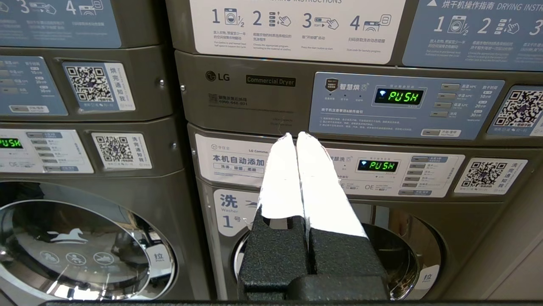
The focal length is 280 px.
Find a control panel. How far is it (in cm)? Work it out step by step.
Pixel: (405, 104)
Endpoints: (312, 102), (490, 110)
Apparent size = √((490 - 312)² + (110 - 102)²) = 178 px
Real size ≈ 28.1 cm
Depth = focal length × real size / apparent size = 280 × 28.1 / 178 = 44.2 cm
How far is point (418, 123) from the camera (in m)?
0.442
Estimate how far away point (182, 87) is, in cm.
46.8
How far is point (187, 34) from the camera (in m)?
0.403
